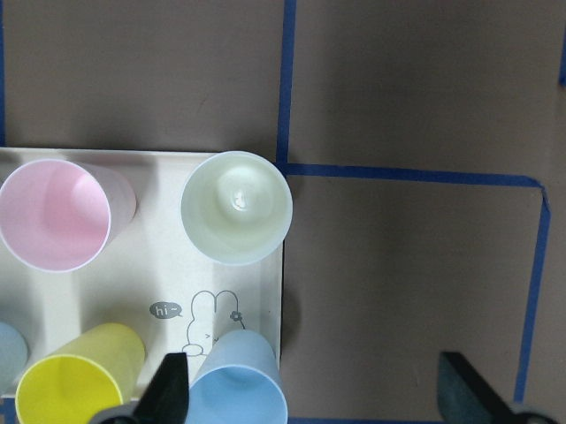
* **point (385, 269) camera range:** 37 cm
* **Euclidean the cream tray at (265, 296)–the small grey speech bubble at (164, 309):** 9 cm
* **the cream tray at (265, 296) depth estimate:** 37 cm
